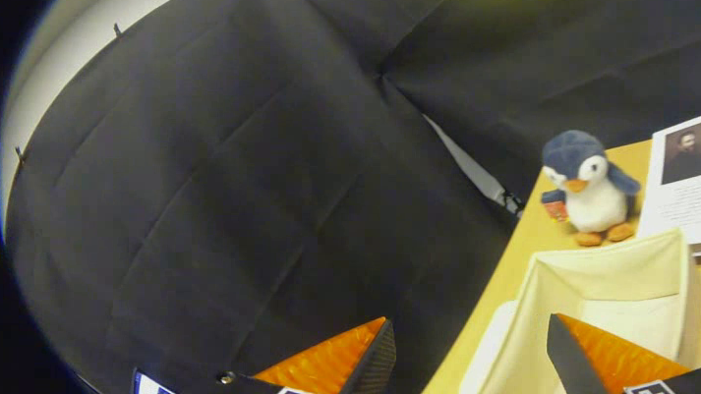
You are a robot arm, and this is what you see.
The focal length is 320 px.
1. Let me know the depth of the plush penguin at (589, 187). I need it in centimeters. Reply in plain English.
The plush penguin at (589, 187) appears at a camera distance of 37 cm.
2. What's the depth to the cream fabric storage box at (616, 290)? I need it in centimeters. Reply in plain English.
From where the picture was taken, the cream fabric storage box at (616, 290) is about 30 cm away.
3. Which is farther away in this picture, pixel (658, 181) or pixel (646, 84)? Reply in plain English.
Checking pixel (658, 181) against pixel (646, 84), the farther from the camera turns out to be pixel (646, 84).
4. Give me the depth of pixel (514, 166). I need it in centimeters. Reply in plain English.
The scene depth at pixel (514, 166) is 94 cm.
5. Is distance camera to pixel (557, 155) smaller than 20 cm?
no
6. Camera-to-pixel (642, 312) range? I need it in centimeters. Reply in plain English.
Pixel (642, 312) is at a depth of 26 cm.
